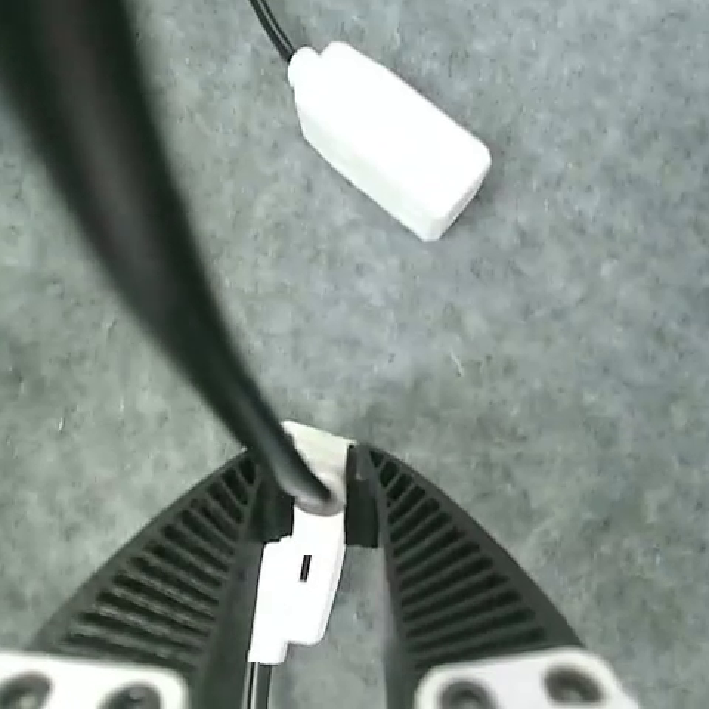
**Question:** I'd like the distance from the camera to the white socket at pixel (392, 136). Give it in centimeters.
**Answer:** That's 15.9 centimeters.

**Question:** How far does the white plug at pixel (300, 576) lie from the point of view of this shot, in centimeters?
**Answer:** Its depth is about 16.3 centimeters.

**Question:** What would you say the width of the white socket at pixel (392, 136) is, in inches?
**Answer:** My estimate is 1.2 inches.

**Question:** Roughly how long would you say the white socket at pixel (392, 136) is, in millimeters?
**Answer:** I'd say 58 millimeters.

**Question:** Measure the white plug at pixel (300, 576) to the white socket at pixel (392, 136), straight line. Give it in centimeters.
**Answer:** Roughly 10.9 centimeters in a straight line.

